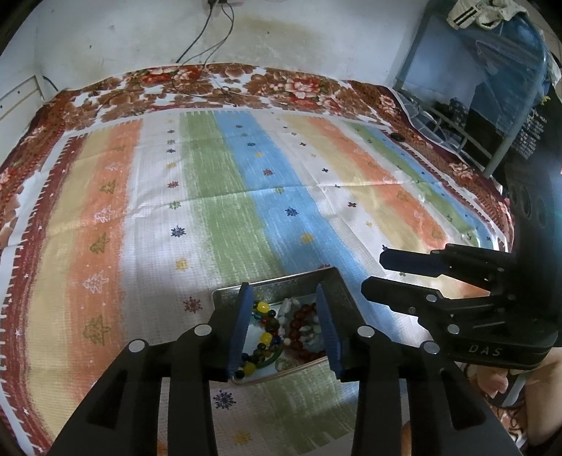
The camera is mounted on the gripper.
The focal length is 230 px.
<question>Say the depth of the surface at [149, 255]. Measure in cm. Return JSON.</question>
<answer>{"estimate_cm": 26.8}</answer>
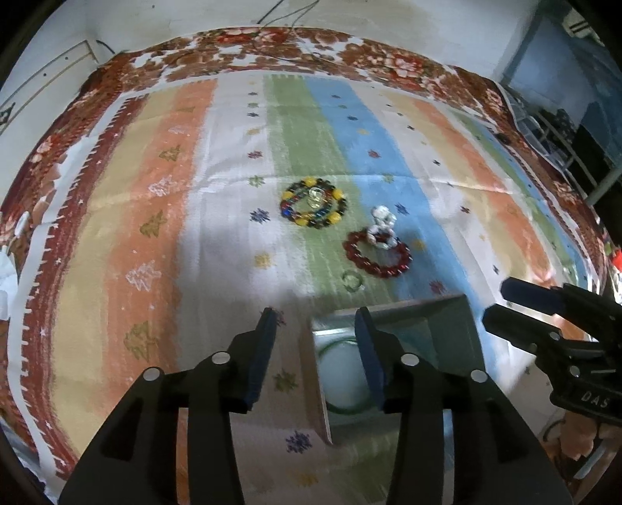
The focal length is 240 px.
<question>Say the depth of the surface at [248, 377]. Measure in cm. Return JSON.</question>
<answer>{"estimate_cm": 7.1}</answer>
